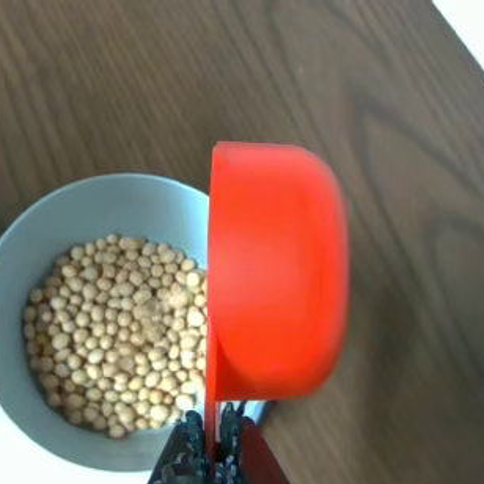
Going by the picture, should the bowl at x=129, y=205 be shifted right or left to make it more off-centre?
(A) left
(B) right
A
Should a person facing the camera turn right to look at the bowl at x=129, y=205?
(A) yes
(B) no
A
